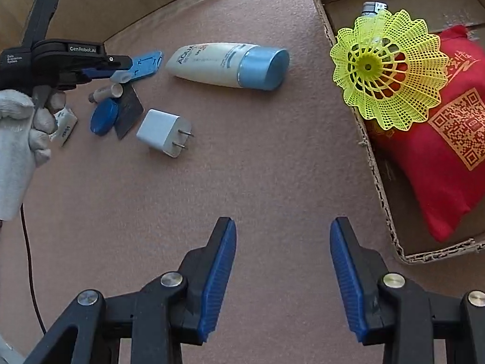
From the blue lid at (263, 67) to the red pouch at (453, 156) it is 158 millimetres.
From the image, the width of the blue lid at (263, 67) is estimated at 40 millimetres.
